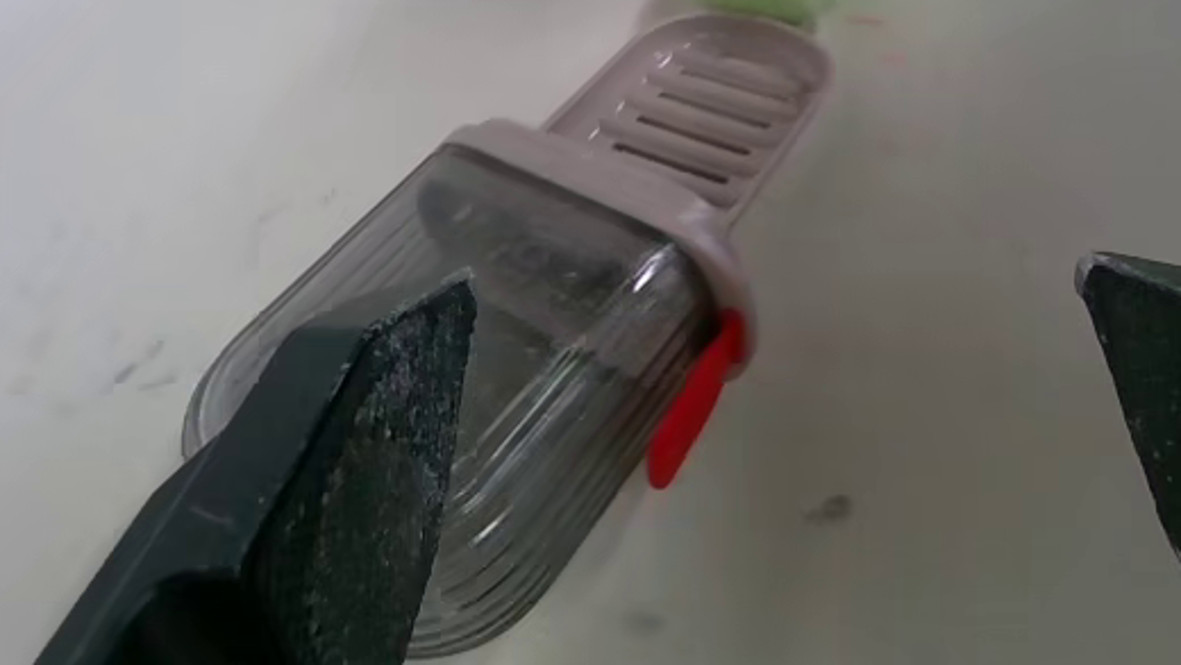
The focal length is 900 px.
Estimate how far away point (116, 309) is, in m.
0.202
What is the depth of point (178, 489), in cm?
6.1
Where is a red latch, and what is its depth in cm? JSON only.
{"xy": [682, 427], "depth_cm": 15.6}
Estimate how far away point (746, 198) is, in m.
0.209
